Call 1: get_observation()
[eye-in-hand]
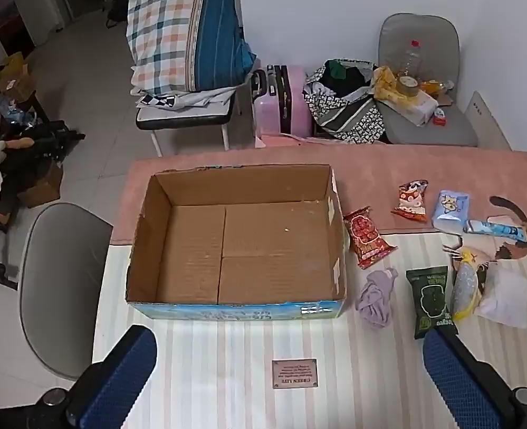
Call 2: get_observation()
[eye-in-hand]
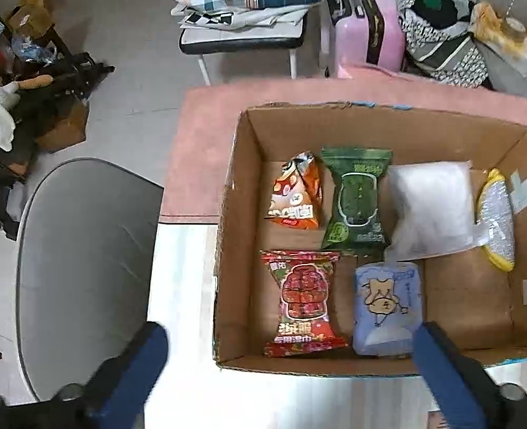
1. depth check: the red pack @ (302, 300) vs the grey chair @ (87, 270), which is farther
The grey chair.
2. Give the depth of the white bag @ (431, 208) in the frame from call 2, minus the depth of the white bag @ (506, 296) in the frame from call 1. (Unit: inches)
-5.7 inches.
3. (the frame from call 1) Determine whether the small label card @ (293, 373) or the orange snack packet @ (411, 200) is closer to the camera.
The small label card.
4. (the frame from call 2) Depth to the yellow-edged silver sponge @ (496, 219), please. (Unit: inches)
11.8 inches.
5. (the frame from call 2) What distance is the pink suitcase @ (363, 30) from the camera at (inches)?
32.0 inches.
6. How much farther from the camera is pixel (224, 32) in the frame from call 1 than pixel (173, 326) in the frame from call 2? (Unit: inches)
30.5 inches.
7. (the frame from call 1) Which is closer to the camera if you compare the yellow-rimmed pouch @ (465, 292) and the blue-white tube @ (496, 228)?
The yellow-rimmed pouch.
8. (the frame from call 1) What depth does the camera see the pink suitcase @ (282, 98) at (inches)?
45.7 inches.
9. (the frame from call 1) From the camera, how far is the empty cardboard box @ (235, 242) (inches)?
23.4 inches.
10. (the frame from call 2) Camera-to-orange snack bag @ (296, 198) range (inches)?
13.0 inches.
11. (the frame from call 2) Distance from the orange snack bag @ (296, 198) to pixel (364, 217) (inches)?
2.9 inches.
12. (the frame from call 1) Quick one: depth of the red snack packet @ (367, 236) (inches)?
21.9 inches.
